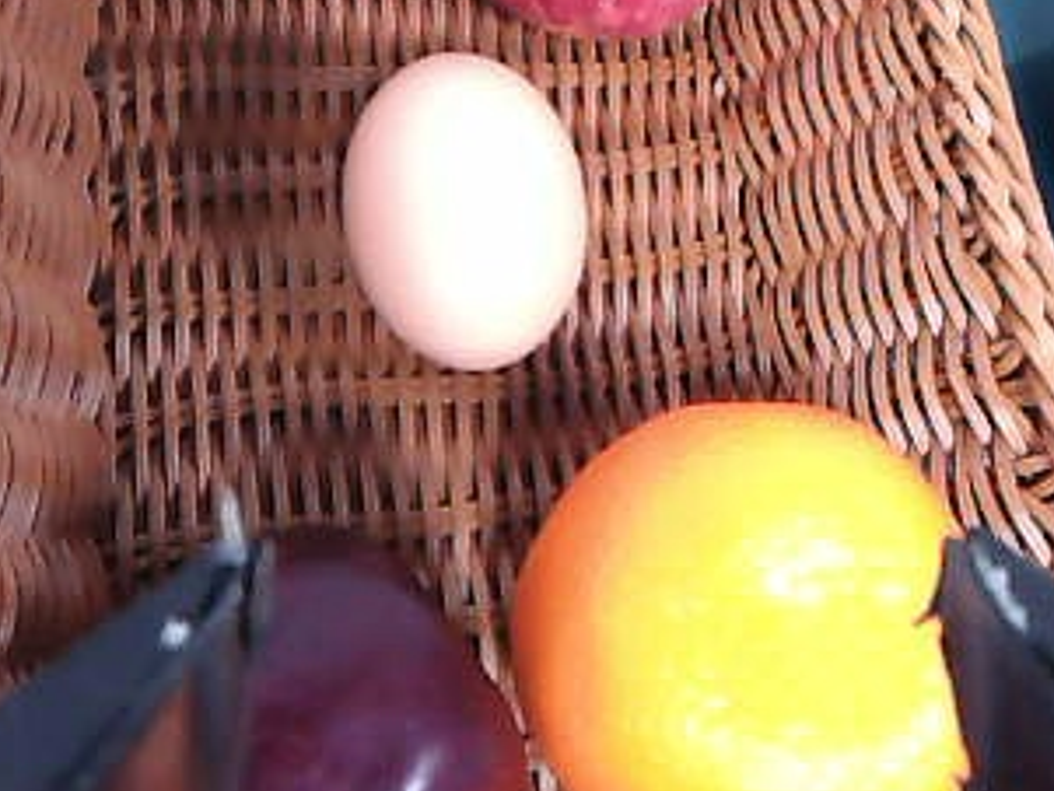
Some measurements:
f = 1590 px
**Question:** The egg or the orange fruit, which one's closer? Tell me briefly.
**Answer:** the orange fruit

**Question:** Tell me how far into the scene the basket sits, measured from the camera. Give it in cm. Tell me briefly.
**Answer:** 29.1 cm, roughly.

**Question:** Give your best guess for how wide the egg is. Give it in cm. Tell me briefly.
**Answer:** That'd be about 4.3 cm.

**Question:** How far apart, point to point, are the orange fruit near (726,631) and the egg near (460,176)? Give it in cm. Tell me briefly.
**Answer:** Around 9.0 cm.

